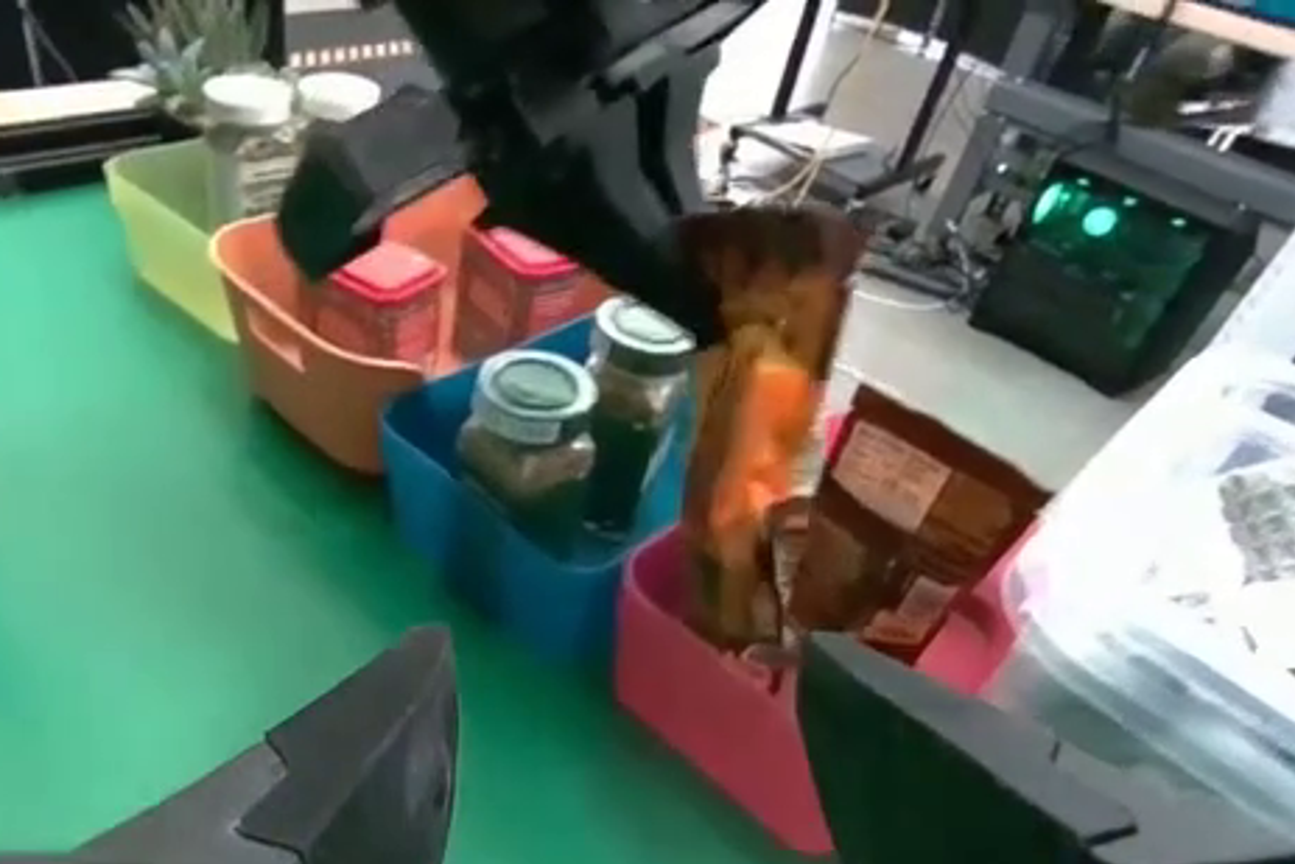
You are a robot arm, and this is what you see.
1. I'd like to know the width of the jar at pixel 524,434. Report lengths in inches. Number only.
2.1
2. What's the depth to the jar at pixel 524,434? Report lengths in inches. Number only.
13.0
